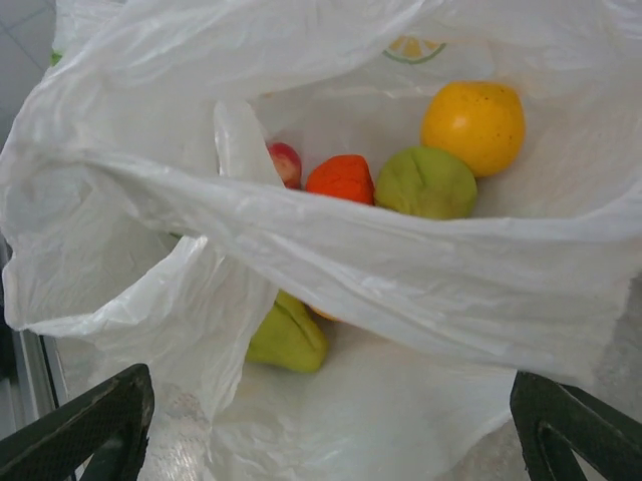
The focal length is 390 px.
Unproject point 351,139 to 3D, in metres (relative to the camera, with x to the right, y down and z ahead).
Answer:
(0.024, -0.089, 0.346)

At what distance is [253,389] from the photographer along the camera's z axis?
0.264m

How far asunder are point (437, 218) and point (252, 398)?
171 mm

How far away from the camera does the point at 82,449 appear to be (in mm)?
69

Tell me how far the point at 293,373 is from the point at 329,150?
18.9cm

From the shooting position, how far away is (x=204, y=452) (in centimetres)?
25.7

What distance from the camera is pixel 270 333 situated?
260 millimetres

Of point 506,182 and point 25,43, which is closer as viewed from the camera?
point 506,182

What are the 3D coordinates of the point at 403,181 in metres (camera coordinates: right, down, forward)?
(0.055, -0.041, 0.275)

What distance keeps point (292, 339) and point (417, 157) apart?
0.152m

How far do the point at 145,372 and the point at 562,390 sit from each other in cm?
9.0

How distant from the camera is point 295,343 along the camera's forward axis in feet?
0.855

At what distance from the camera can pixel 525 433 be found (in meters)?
0.088

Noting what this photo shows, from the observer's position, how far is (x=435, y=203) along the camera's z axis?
10.25 inches

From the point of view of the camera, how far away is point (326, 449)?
0.759 feet

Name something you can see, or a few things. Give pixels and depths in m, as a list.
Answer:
- red apple [286,162]: 0.326 m
- orange-red fruit [341,178]: 0.293 m
- yellow-orange round fruit [473,126]: 0.276 m
- green apple [425,183]: 0.267 m
- green pear [289,336]: 0.260 m

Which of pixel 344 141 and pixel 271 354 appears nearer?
pixel 271 354
